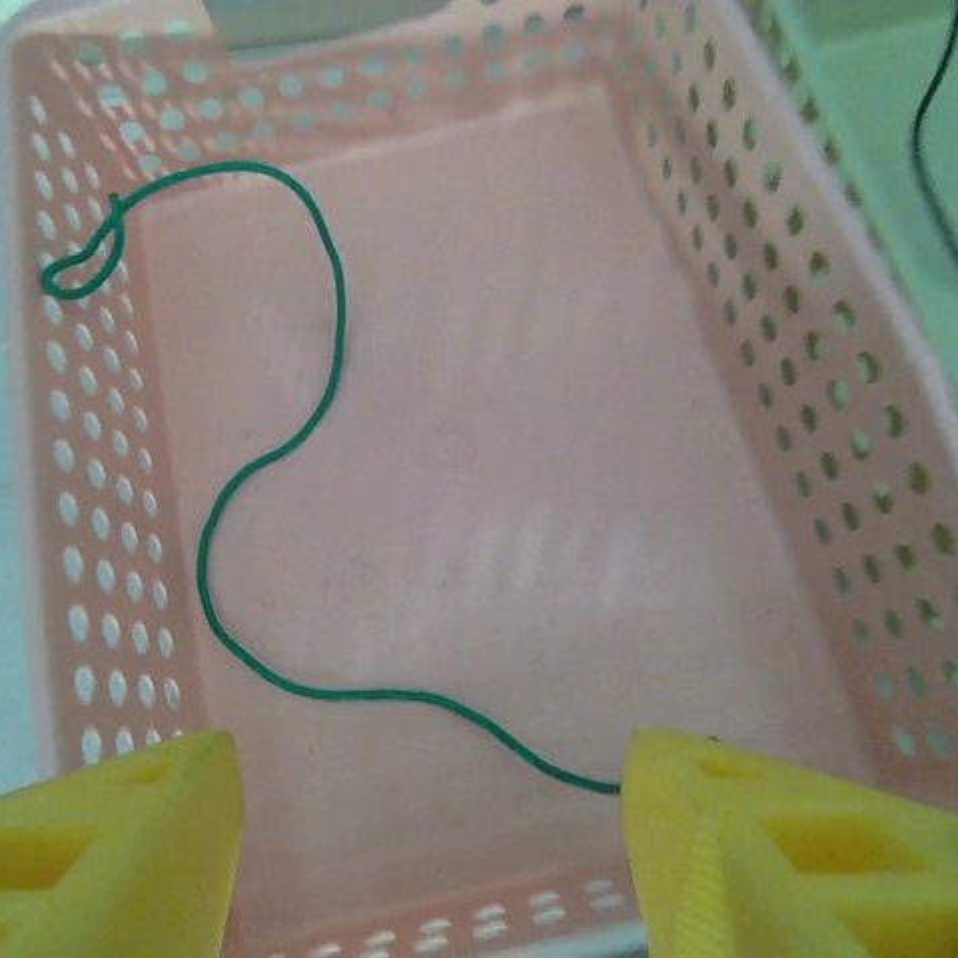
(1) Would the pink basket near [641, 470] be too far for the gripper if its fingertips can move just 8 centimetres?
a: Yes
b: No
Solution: a: Yes
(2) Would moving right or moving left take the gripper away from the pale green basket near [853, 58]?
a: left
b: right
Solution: a: left
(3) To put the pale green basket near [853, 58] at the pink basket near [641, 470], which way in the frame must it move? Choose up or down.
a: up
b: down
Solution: b: down
